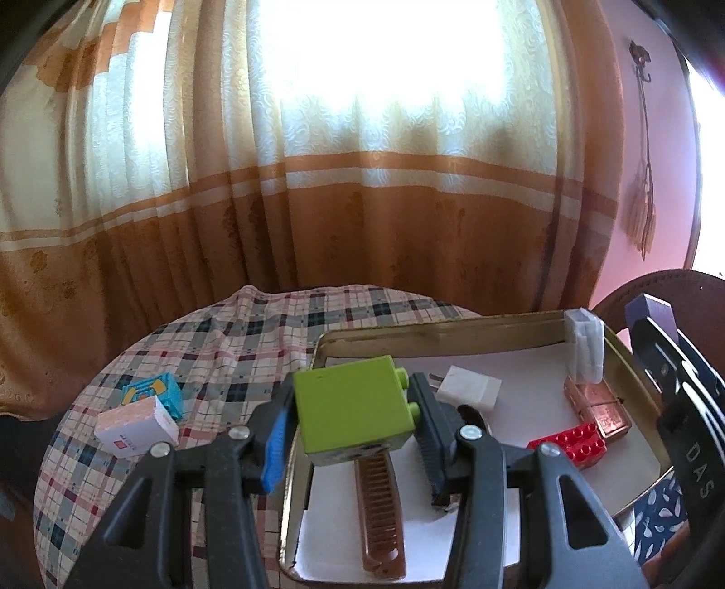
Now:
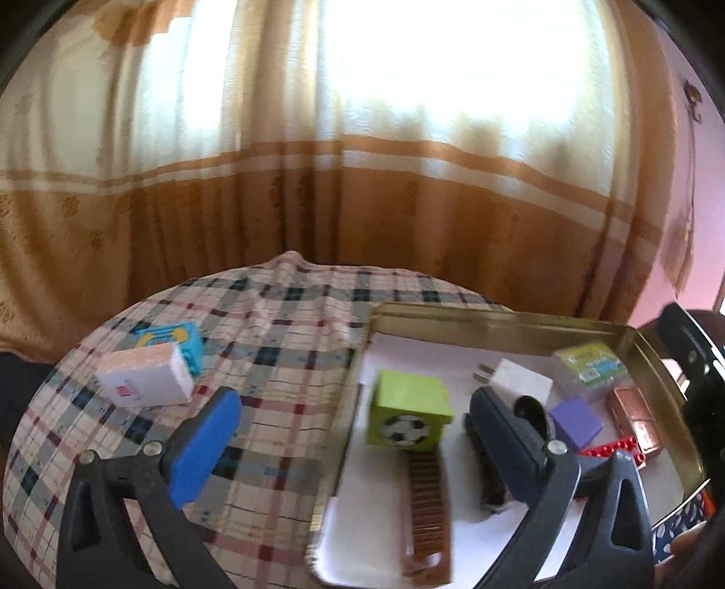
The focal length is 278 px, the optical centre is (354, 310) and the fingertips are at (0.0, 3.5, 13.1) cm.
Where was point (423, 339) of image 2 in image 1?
[373, 356]
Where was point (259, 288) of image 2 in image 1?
[222, 327]
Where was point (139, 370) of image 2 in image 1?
[130, 425]
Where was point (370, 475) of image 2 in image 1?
[336, 487]
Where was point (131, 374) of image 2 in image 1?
[125, 429]
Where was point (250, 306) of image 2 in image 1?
[217, 346]
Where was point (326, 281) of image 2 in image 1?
[282, 310]
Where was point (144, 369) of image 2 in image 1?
[135, 423]
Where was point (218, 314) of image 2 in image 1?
[190, 358]
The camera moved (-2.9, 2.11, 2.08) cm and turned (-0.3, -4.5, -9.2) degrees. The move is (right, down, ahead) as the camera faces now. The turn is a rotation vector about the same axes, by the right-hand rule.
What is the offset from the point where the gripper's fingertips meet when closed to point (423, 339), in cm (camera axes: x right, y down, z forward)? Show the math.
Same point in image 1: (373, 356)
Lens distortion: small
Without the rotation = (373, 356) rotated by (0.3, 4.5, 9.2) degrees = (387, 359)
Parallax in x = 387 - 423 = -36 px
Pixels from centre = 387 - 354 = 33 px
Depth = (focal length · move right - pixels from centre · move ahead) / parallax = (278 · (-2.9) - 33 · 2.08) / (-36) = (-806.2 - 68.64) / (-36) = -874.84 / (-36) = 24.3 cm
Right of the camera ≈ 6.2 cm
Down from the camera ≈ 2.6 cm
Offset = (right, down, depth) - fingertips = (6.2, 2.6, 24.3) - (0.0, 3.5, 13.1) = (6.2, -0.9, 11.2) cm
Is that point where the fingertips would close? no
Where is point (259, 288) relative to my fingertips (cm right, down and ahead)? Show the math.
Same point in image 1: (222, 327)
Lens distortion: too large to triangulate
Depth ≈ 32.2 cm
Right of the camera ≈ -11.5 cm
Down from the camera ≈ -2.7 cm
Offset = (right, down, depth) - fingertips = (-11.5, -2.7, 32.2) - (0.0, 3.5, 13.1) = (-11.5, -6.2, 19.1) cm
Is that point where the fingertips would close? no
